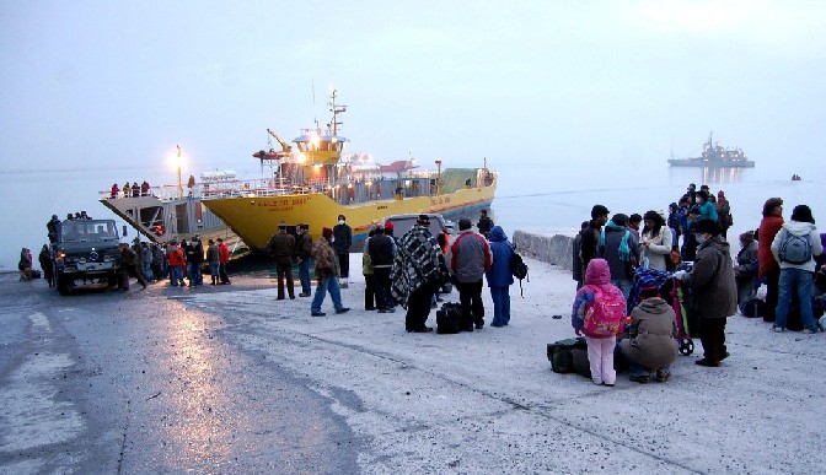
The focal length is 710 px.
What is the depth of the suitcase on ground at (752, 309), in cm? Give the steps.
Edges: (740, 307), (765, 307)
Physical size ≈ 30.8 cm
Size in pixels = 765 - 740 = 25 px
Distance = focal length × physical size / size in pixels = 710 × 30.8 / 25 = 874.7 cm
